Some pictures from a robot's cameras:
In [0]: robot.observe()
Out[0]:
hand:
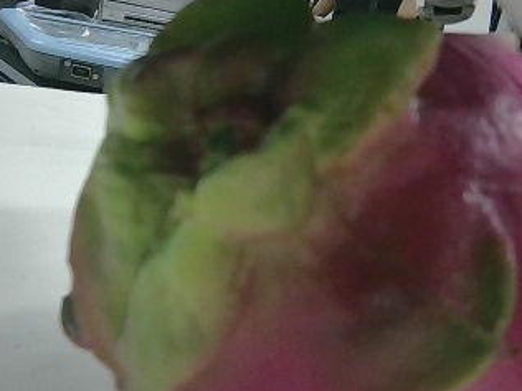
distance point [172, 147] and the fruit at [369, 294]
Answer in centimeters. 3.2cm
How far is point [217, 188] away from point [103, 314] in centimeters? 2.7cm
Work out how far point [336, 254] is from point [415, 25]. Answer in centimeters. 3.3cm
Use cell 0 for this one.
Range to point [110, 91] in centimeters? 11.1cm
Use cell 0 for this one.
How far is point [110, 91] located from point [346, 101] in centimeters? 3.6cm
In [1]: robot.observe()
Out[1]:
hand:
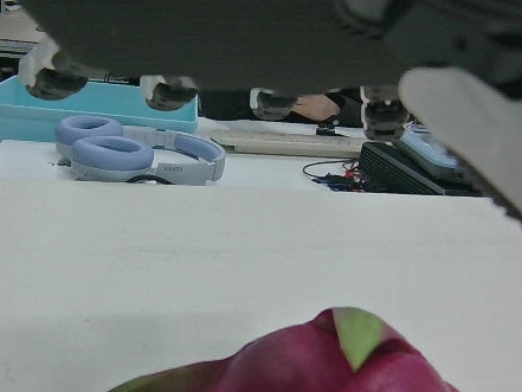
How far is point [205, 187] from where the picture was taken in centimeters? 59.1cm
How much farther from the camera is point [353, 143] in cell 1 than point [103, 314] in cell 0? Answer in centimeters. 99.5cm
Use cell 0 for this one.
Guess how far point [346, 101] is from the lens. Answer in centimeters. 9.7cm
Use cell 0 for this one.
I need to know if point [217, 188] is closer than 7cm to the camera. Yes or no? No
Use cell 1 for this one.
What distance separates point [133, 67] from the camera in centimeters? 9.6cm
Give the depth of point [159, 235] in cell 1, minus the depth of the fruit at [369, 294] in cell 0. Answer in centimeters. 37.1cm
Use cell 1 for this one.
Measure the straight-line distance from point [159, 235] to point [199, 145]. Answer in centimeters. 29.4cm
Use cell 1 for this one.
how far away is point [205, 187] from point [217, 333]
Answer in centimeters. 26.5cm
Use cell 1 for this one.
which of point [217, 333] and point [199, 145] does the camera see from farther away Point [199, 145]
